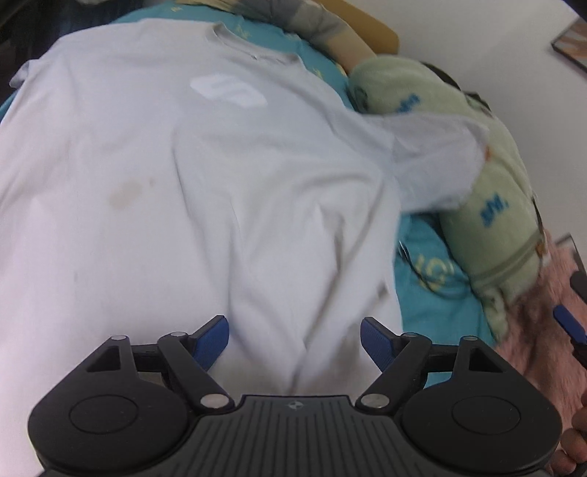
Operator: Depth-wise, which is further back, the pale T-shirt at <191, 183> or the spot at <430, 256>? Reply in plain English.
Robot: the spot at <430, 256>
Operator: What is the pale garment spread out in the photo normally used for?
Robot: It is normally worn as clothing on the upper body.
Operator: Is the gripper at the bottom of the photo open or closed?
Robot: The gripper is open, with a gap between its two fingers.
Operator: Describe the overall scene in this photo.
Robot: A pale, wrinkled garment is spread over teal patterned fabric, with the black fingers of a gripper reaching in from the bottom. A bulky pale green item with blue motifs lies to the right, near some pinkish fabric. The light-coloured surface behind them is also patterned.
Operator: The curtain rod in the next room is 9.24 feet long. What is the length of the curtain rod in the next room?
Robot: 9.24 feet
